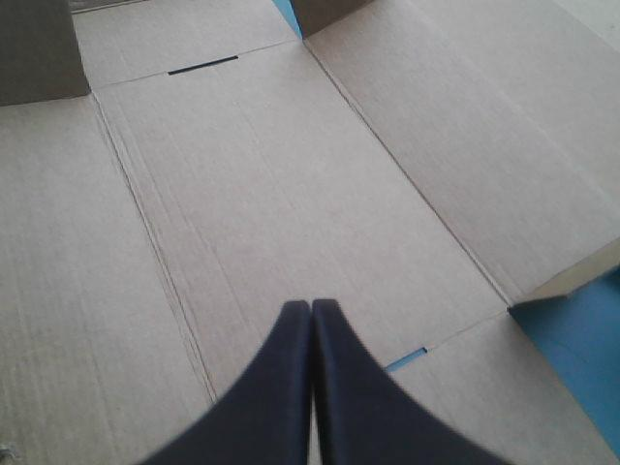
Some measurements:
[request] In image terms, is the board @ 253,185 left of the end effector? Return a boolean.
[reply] true
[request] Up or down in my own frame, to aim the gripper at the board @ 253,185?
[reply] It's down.
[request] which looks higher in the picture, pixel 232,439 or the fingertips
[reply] In the picture, the fingertips appear higher than pixel 232,439.
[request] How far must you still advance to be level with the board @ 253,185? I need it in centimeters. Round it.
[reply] The board @ 253,185 is 21 centimeters ahead.
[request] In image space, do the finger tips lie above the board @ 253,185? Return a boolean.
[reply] False.
